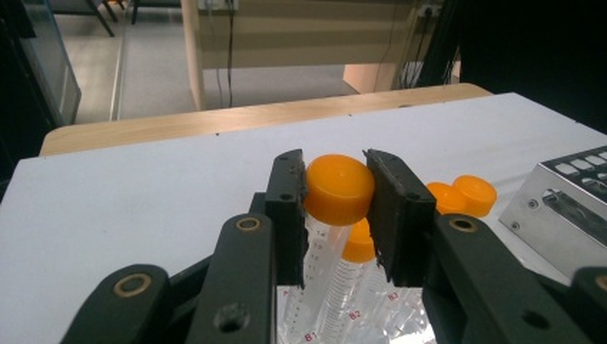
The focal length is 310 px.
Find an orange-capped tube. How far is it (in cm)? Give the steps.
Position in the image: (478, 192)
Endpoints: (468, 175), (486, 214)
Span in the image = √((486 - 468)² + (214 - 175)²) = 43 px
True span ≈ 2.1 cm
Depth = focal length · true span / span in the image = 310 · 2.1 / 43 = 15.1 cm
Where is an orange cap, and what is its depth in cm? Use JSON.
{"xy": [340, 181], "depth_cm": 10.0}
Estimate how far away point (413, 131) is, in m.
0.449
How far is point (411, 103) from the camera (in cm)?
56.8
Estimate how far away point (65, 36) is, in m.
2.666
